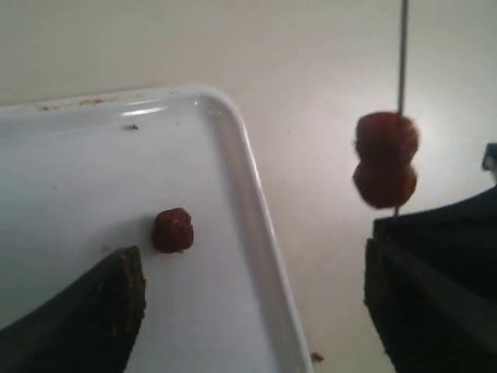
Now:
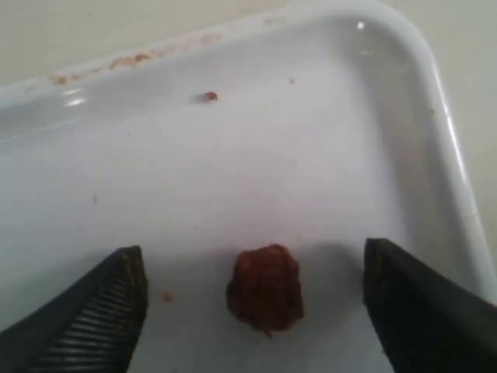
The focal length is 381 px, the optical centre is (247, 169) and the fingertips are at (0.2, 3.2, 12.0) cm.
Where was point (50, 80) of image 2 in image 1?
[37, 107]
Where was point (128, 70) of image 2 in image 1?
[90, 107]
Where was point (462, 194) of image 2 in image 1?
[256, 181]
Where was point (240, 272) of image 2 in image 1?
[163, 221]
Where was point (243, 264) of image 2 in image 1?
[164, 217]
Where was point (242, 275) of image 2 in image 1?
[165, 222]
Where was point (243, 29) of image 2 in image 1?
[157, 94]
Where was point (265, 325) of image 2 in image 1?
[179, 247]
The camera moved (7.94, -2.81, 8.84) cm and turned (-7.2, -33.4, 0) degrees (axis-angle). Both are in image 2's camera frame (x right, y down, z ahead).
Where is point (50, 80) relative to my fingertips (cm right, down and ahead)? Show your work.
Match in image 1: (37, 107)
Lens distortion: small
With the camera's turn undone = (37, 107) rotated by (7.2, 33.4, 0) degrees = (275, 66)
Shift in x = 275 - 50 = 225 px
Pixels from centre = 275 - 247 = 28 px
Depth = (focal length · move right - pixels from centre · move ahead) / shift = (381 · 7.94 - 28 · 8.84) / 225 = (3025.14 - 247.52) / 225 = 2777.62 / 225 = 12.3 cm
Right of the camera = (x - centre x) · depth / focal length = (50 - 247) · 12.3 / 381 = -6.4 cm
Down from the camera = (y - centre y) · depth / focal length = (80 - 169) · 12.3 / 381 = -2.9 cm
Offset = (right, down, depth) - fingertips = (-6.4, -2.9, 12.3) - (0.2, 3.2, 12.0) = (-6.6, -6.1, 0.3) cm
Is that point where the fingertips would close? no
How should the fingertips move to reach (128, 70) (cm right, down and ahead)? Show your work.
Match in image 1: (90, 107)
Lens distortion: small
With the camera's turn undone = (90, 107) rotated by (7.2, 33.4, 0) degrees = (320, 61)
Shift in x = 320 - 128 = 192 px
Pixels from centre = 320 - 247 = 73 px
Depth = (focal length · move right - pixels from centre · move ahead) / shift = (381 · 7.94 - 73 · 8.84) / 192 = (3025.14 - 645.32) / 192 = 2379.82 / 192 = 12.4 cm
Right of the camera = (x - centre x) · depth / focal length = (128 - 247) · 12.4 / 381 = -3.9 cm
Down from the camera = (y - centre y) · depth / focal length = (70 - 169) · 12.4 / 381 = -3.2 cm
Offset = (right, down, depth) - fingertips = (-3.9, -3.2, 12.4) - (0.2, 3.2, 12.0) = (-4.1, -6.4, 0.4) cm
Is that point where the fingertips would close? no
